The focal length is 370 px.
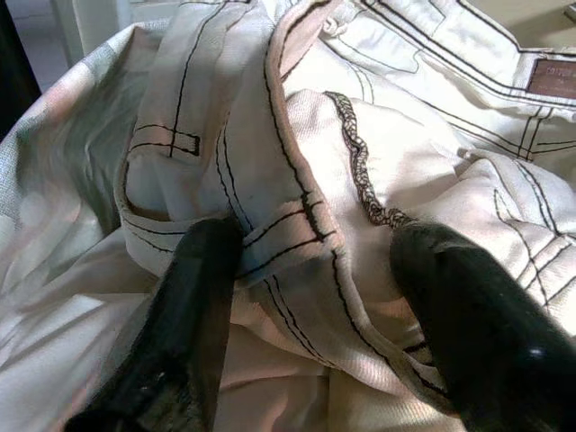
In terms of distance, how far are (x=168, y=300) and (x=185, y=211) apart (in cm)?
5.7

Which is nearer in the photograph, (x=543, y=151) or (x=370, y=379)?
(x=370, y=379)

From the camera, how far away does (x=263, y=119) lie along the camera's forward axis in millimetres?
86

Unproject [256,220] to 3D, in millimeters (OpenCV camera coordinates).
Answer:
(-8, 2, 90)

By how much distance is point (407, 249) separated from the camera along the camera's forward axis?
0.088 metres

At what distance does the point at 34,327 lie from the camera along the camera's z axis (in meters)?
0.116

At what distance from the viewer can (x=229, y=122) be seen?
9.9 centimetres

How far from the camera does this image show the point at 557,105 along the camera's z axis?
17.2 centimetres

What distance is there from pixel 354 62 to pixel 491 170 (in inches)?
2.91

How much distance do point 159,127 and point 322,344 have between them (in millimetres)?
87

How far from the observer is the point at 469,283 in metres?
0.068

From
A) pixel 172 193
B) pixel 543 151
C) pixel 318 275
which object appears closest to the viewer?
pixel 318 275

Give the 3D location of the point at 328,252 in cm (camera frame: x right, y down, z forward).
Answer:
(0.8, 0.9, 7.6)

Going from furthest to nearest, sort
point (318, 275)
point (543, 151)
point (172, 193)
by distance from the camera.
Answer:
point (543, 151), point (172, 193), point (318, 275)

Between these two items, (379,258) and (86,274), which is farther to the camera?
(86,274)

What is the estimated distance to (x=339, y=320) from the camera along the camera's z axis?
8.2 cm

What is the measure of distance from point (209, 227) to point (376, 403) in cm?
6.0

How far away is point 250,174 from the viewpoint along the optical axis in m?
0.091

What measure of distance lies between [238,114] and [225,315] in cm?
5.0

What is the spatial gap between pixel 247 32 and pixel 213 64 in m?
0.015

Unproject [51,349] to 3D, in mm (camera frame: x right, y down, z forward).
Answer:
(-69, 41, 107)

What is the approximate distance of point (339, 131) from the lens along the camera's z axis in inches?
4.58

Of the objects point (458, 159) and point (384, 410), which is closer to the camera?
point (384, 410)
